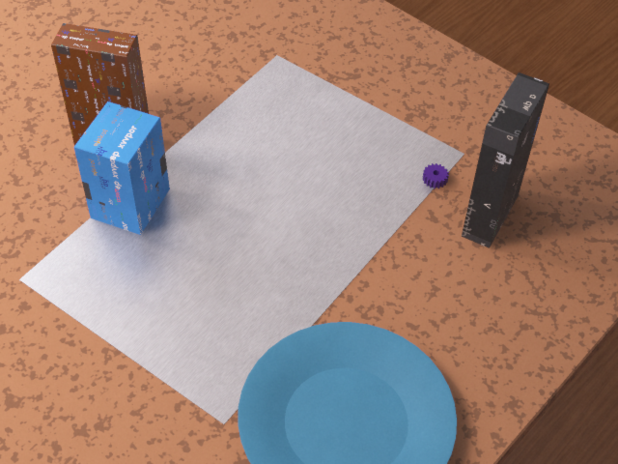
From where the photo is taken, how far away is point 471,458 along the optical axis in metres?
0.994

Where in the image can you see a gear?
(435, 176)

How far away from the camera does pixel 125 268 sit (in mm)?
1126

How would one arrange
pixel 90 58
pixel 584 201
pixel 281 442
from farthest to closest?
1. pixel 584 201
2. pixel 90 58
3. pixel 281 442

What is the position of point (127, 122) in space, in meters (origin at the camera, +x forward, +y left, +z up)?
(1.098, 0.196, 0.119)

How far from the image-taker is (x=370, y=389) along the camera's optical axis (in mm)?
1035

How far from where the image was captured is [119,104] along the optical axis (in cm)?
116.2

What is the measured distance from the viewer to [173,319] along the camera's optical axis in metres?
1.086

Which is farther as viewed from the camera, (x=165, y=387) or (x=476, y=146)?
(x=476, y=146)

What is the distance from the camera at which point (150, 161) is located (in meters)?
1.115

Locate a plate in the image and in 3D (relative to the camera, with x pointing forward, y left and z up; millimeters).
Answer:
[346, 400], at (1026, -38, -170)

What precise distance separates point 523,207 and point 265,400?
0.399m

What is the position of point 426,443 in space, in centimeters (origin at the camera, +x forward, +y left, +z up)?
(99.0, -11.5, -20.6)

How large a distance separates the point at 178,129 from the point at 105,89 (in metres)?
0.137

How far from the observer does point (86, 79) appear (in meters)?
1.141

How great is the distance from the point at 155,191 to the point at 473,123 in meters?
0.411

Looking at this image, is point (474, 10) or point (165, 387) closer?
point (165, 387)

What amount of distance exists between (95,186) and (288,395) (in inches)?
12.46

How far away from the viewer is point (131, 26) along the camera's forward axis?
1.380 meters
